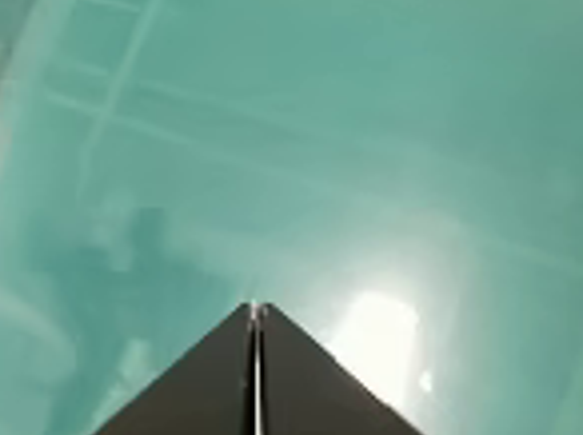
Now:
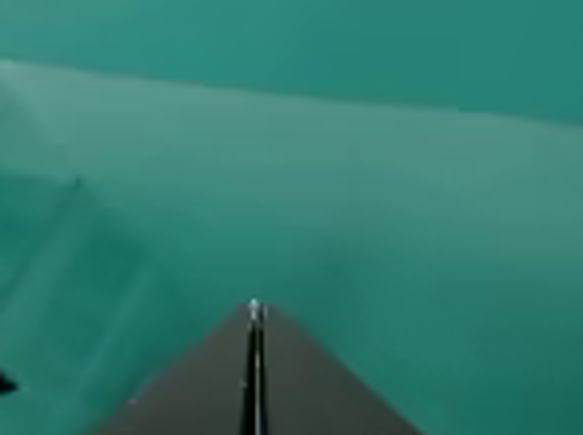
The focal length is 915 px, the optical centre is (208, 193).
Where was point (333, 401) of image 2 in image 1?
on the gripper
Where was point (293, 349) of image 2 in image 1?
on the gripper
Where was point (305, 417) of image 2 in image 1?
on the gripper
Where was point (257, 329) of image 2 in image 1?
on the gripper
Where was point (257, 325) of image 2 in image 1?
on the gripper
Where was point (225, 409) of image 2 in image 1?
on the gripper
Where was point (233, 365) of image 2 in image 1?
on the gripper
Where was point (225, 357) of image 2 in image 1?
on the gripper
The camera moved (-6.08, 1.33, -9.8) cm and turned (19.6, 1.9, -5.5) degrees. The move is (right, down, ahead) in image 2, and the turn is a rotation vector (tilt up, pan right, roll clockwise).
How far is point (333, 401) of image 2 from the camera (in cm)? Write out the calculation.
Match in image 1: it moves with the camera, so can't triangulate
Estimated depth ≈ 12.2 cm
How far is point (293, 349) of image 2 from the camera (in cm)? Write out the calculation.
Match in image 1: it moves with the camera, so can't triangulate
Estimated depth ≈ 14.4 cm
